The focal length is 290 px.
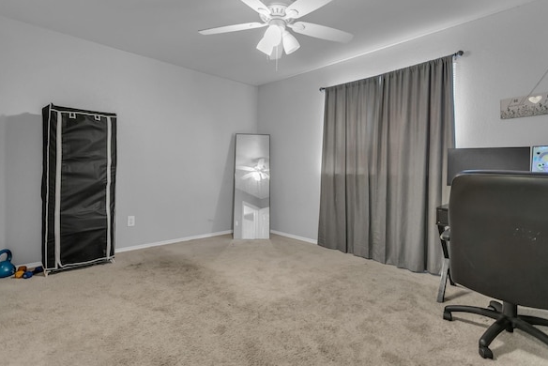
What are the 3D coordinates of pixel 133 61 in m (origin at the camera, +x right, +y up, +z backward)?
(-1.68, 1.46, -3.53)

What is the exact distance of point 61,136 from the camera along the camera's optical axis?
2.77 meters

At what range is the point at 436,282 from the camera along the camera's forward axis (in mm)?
2618

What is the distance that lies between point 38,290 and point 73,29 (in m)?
2.45

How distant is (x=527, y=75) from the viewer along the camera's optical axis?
229cm

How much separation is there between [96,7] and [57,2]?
0.93ft

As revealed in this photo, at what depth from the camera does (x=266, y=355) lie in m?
1.62

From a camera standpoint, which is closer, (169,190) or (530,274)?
(530,274)

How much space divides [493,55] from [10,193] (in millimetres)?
4559

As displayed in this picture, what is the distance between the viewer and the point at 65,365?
155 cm

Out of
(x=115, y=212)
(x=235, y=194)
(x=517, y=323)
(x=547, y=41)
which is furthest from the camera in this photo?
(x=235, y=194)

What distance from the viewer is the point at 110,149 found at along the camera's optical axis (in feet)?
10.1

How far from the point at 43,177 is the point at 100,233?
724mm

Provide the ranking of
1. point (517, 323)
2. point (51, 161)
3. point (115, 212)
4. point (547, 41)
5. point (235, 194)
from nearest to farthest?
point (517, 323) < point (547, 41) < point (51, 161) < point (115, 212) < point (235, 194)

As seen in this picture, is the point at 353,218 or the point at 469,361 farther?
the point at 353,218

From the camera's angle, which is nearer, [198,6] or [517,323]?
[517,323]

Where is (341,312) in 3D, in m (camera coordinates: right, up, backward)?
(0.47, -0.91, -2.08)

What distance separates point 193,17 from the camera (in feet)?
8.61

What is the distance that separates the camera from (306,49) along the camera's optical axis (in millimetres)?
3263

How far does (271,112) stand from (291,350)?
3.59 metres

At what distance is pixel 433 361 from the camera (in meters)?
1.56

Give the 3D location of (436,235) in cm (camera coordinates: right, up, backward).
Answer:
(156, -50, -278)

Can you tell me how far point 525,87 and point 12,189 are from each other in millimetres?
4619
